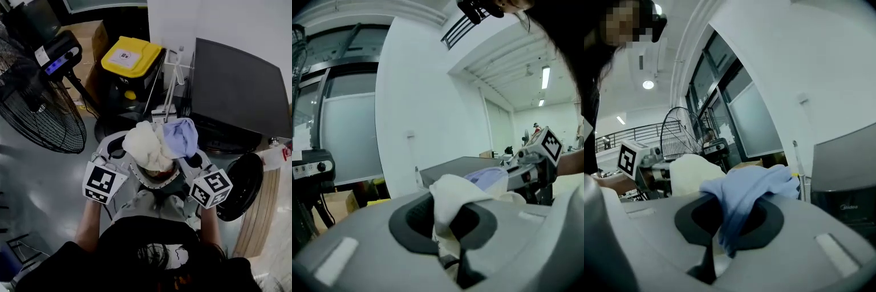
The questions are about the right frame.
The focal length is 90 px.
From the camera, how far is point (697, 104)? Its depth is about 3186 millimeters.
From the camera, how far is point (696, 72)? Its depth is about 2781 millimeters.
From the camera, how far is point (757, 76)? Its depth is about 841 millimeters.
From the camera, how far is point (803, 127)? Its depth is about 657 millimeters.
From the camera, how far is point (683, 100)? Its depth is about 3913 millimeters.
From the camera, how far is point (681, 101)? Its depth is about 3845 millimeters.
